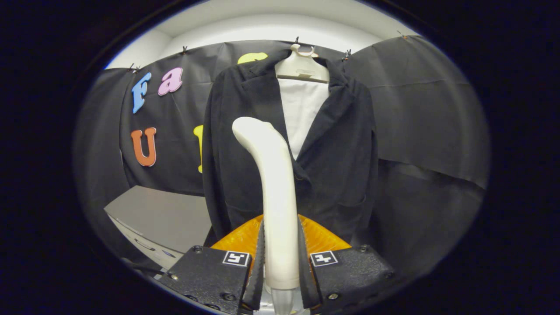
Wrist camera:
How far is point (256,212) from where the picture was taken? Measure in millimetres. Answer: 265 millimetres.
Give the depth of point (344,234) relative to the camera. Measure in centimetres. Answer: 30.5 centimetres.
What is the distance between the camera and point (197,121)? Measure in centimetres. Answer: 65.9 centimetres.
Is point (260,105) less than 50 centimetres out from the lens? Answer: Yes.
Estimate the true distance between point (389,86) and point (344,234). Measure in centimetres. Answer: 69.3 centimetres.
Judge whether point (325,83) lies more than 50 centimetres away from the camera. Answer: No.
